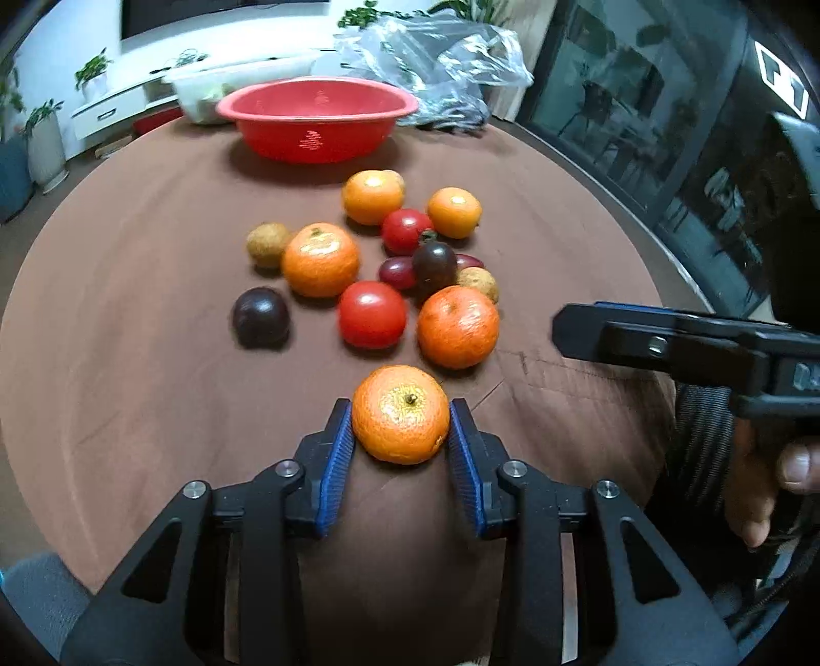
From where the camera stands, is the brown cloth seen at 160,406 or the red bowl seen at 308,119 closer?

Going with the brown cloth.

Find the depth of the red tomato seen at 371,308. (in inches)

Estimated at 5 in.

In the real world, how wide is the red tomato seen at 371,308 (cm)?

roughly 3 cm

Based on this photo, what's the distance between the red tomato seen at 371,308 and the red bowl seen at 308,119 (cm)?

My estimate is 16 cm.

